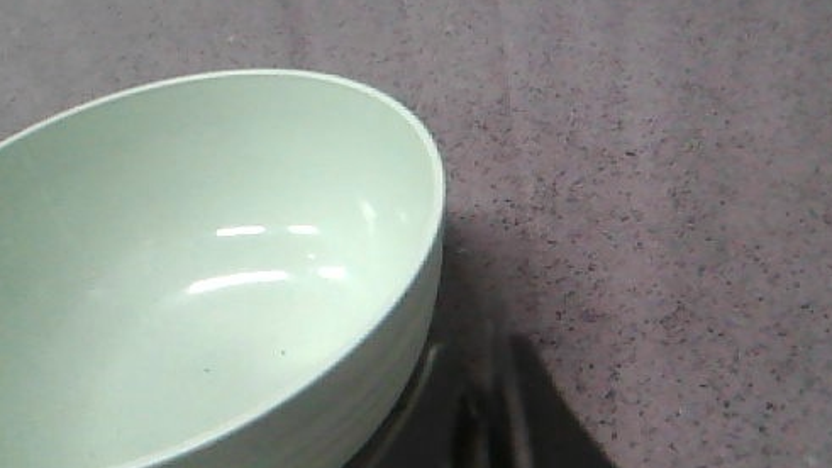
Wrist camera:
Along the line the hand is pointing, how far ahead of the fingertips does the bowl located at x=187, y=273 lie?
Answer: 23.1 cm.
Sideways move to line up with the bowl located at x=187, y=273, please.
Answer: Left 12.9 cm.
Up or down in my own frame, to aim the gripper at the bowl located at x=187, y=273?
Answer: Down.
